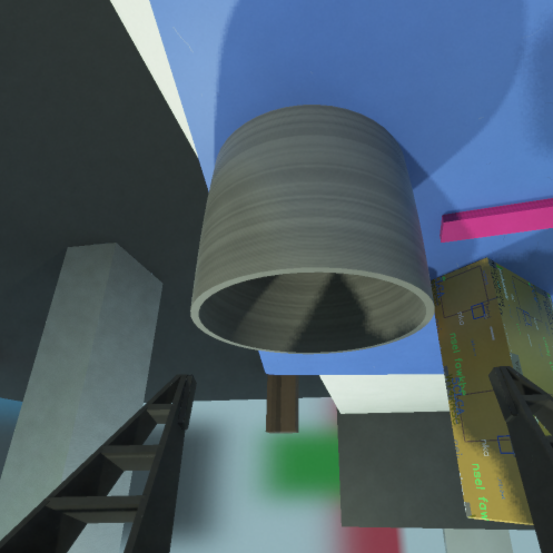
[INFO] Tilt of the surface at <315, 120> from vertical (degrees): 4°
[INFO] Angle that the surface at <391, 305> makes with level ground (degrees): 89°
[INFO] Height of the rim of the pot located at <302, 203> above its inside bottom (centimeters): 7.2 centimeters
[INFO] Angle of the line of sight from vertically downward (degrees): 63°
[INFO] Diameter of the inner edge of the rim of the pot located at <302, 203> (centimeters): 9.4 centimeters
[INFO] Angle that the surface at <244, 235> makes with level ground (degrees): 89°
